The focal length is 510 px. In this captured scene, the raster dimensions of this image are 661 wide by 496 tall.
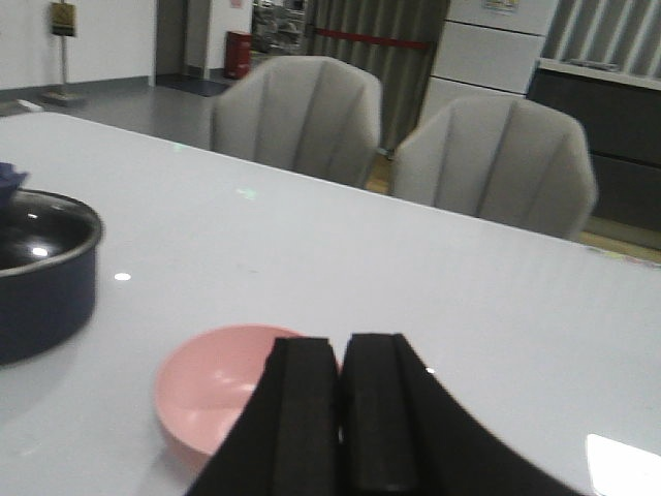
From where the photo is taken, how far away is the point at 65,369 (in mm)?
415

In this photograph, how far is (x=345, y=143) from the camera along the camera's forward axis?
4.493ft

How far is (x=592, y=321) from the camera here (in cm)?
63.3

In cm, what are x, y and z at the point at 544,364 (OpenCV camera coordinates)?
(22.7, 13.4, 53.6)

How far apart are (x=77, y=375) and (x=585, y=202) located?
108.9 cm

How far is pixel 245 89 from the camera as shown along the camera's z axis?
1.413 meters

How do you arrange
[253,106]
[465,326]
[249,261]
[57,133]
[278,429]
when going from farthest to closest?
[253,106] > [57,133] > [249,261] > [465,326] > [278,429]

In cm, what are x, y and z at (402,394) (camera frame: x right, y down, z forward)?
(1.4, 2.9, 9.2)

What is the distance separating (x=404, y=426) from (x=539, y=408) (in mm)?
445

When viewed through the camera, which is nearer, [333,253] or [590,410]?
[590,410]

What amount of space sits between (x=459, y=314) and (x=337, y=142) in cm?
88.7

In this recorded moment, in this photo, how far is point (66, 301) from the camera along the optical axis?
16.08 inches

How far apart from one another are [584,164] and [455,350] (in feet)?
2.743

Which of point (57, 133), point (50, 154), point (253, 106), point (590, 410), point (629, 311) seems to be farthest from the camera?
point (253, 106)

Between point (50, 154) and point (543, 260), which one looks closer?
point (543, 260)

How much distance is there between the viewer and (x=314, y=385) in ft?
0.298

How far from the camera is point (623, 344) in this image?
597 millimetres

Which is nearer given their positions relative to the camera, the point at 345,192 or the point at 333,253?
the point at 333,253

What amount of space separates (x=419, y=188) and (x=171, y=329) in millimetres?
926

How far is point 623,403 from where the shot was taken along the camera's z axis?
0.498m

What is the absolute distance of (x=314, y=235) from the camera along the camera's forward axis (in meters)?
0.733

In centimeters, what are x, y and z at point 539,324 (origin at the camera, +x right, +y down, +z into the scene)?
(25.2, 10.5, 60.7)

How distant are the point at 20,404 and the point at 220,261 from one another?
0.912 ft
